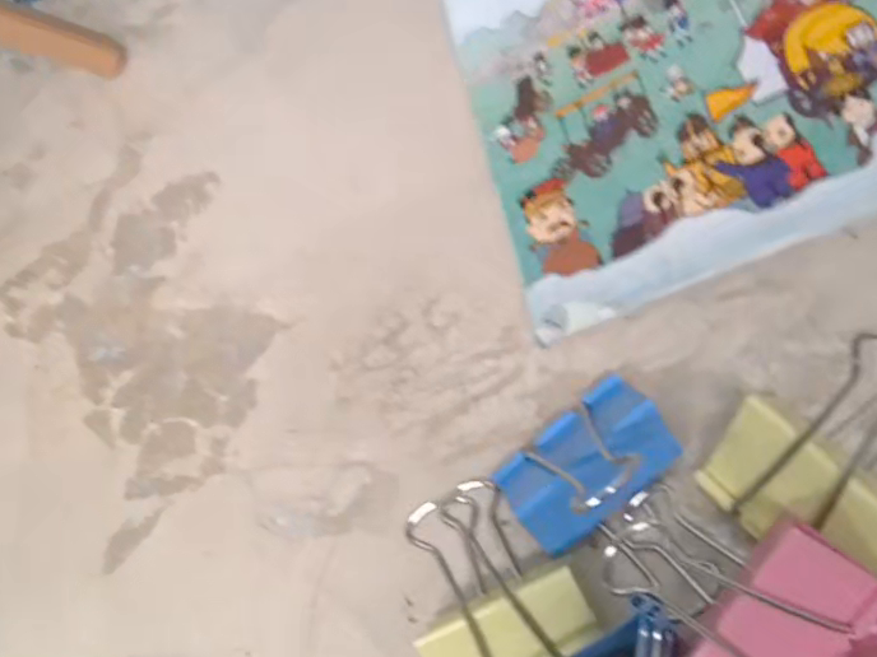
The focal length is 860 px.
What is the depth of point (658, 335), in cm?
28.4
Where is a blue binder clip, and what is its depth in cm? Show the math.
Position in the image: (604, 447)
Opposite edges: (521, 524), (655, 406)
Span in the image = sqrt((655 - 521)^2 + (524 - 406)^2) = 179 px
Real span: about 5.1 cm
Depth = focal length * real span / span in the image = 860 * 5.1 / 179 = 24.5 cm
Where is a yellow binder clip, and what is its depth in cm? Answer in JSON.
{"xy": [774, 474], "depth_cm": 24.0}
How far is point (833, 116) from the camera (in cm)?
27.5
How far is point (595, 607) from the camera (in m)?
0.265
